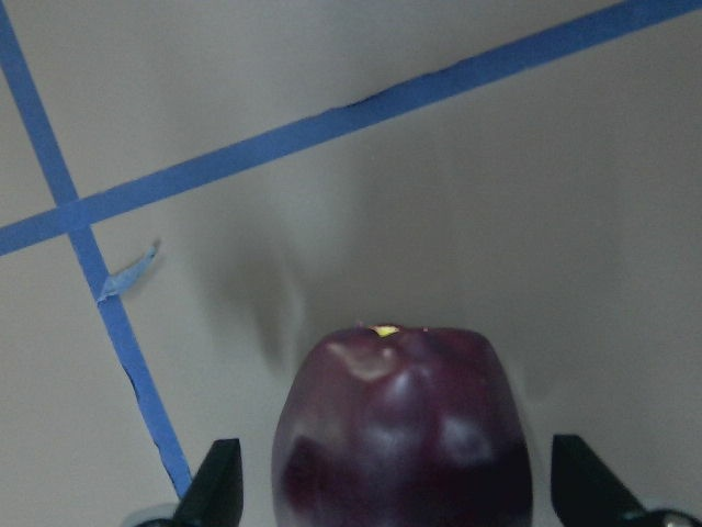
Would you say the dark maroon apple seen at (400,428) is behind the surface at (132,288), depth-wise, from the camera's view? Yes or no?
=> No
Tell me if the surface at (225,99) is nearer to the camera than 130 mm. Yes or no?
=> No
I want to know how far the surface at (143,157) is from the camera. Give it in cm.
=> 18.0
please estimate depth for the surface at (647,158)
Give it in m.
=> 0.167
